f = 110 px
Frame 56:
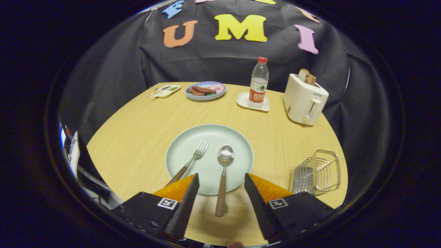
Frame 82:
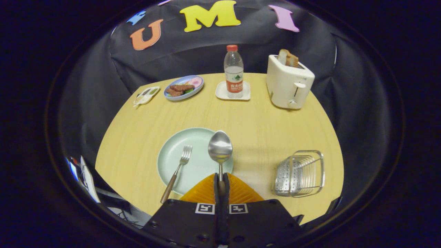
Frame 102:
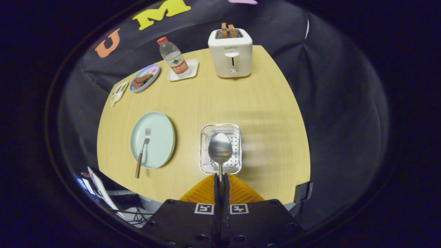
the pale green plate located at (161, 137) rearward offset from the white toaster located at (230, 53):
8.5 centimetres
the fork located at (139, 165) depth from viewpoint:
25.3 centimetres
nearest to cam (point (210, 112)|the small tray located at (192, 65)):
point (210, 112)
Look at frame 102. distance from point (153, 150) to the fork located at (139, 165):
8.3 centimetres
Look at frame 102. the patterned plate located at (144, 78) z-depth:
39.6 centimetres
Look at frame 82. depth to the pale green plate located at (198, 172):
25.4 centimetres
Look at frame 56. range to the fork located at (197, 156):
25.5 centimetres
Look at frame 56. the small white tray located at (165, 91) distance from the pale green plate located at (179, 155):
50.1 centimetres
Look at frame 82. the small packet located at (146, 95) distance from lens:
50.7 centimetres
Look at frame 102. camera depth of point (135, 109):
38.3 centimetres
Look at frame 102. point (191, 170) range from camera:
28.3 centimetres
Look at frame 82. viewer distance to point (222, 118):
36.5 centimetres
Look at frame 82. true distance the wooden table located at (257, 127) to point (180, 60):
70.6 centimetres
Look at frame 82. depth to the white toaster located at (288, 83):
25.9 centimetres
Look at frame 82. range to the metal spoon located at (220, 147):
16.4 centimetres
